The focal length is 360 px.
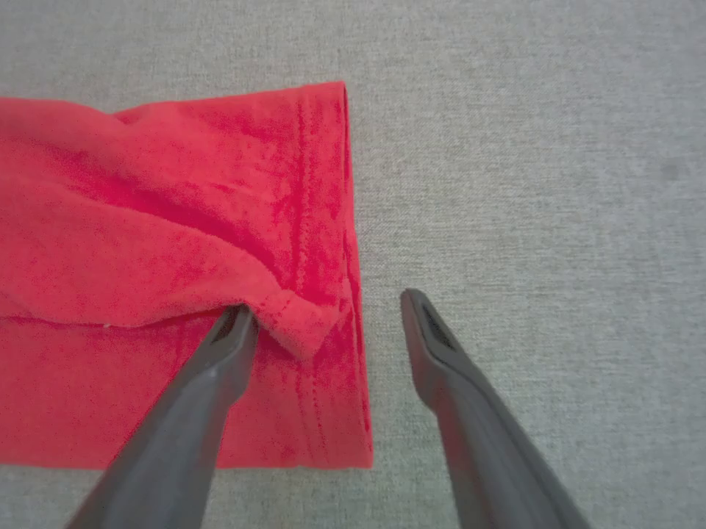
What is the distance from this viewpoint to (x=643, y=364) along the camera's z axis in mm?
125

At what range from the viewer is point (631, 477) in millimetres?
118

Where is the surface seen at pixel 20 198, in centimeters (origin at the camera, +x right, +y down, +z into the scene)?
(-11.9, -2.4, 11.6)

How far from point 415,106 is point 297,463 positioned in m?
0.136

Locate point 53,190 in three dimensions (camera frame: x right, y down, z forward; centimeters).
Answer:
(-10.7, -2.7, 11.8)

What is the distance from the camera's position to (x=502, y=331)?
0.126 metres

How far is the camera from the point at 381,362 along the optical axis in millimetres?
122

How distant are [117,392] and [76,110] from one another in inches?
4.10

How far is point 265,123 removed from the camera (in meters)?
0.131

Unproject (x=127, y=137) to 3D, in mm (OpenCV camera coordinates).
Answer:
(-80, -45, 121)

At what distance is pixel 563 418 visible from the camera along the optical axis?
121 mm

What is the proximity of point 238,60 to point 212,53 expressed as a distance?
1.3cm

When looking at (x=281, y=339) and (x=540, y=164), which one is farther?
(x=540, y=164)

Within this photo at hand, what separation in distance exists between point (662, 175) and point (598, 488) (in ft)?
0.370

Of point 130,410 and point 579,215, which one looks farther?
point 579,215

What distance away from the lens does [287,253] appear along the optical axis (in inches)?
4.83

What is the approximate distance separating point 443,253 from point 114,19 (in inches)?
7.35

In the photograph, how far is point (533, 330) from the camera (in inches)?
4.97

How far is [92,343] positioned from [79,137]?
7.4cm

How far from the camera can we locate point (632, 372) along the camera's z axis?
125mm

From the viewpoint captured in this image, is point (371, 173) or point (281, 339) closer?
point (281, 339)
